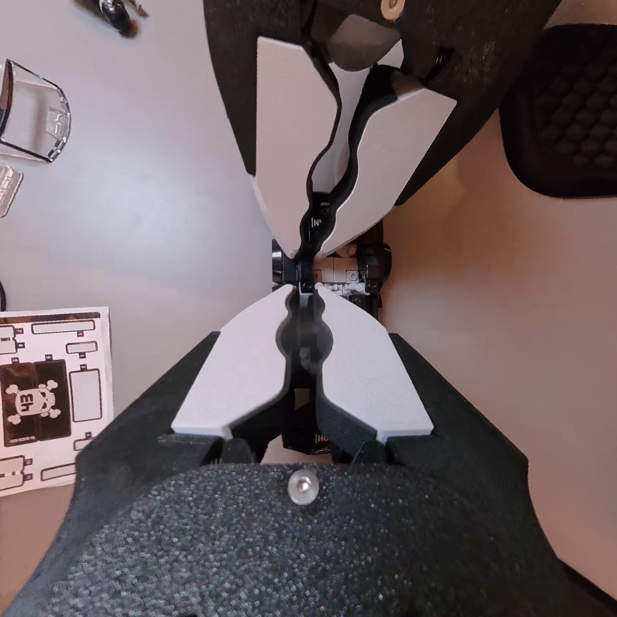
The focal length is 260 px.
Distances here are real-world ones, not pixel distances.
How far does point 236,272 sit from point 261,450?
0.403 feet

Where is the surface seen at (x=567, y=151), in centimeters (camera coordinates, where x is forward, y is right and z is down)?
(19.4, 19.4, -11.8)

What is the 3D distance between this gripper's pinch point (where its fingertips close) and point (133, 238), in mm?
123

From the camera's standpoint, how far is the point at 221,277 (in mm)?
178

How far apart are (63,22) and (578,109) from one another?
36.3 centimetres

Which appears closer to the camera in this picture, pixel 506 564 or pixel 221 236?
pixel 506 564

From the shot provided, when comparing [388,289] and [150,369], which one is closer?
[150,369]

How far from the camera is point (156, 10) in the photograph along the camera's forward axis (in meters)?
0.173

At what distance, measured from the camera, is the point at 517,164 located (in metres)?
0.205

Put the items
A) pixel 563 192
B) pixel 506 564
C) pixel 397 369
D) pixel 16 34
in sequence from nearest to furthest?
1. pixel 506 564
2. pixel 397 369
3. pixel 16 34
4. pixel 563 192

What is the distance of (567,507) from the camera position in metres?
0.213

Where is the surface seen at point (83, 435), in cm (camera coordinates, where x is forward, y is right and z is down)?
(16.3, -14.1, 8.0)

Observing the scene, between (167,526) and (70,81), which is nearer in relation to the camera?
(167,526)

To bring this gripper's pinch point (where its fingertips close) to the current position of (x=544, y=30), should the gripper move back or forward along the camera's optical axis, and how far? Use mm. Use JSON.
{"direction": "forward", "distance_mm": 52}

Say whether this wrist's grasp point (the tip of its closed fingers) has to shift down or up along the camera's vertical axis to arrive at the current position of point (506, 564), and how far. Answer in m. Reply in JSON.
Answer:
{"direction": "down", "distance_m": 0.049}

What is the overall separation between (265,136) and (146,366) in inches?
6.16

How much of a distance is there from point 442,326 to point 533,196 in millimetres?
134

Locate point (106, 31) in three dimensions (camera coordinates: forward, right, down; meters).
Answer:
(0.169, -0.132, -0.181)

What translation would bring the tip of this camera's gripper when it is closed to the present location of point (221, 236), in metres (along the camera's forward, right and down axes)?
(0.035, -0.059, -0.041)

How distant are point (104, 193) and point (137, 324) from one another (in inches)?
3.44

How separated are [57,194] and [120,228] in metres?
0.042

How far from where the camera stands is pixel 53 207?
0.537ft

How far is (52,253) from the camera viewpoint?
0.163 metres

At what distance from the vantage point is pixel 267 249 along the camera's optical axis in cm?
18.3

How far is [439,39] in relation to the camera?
0.228 ft

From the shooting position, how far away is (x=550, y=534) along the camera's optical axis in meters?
0.211

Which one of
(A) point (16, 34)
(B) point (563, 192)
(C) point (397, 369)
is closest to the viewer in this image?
(C) point (397, 369)
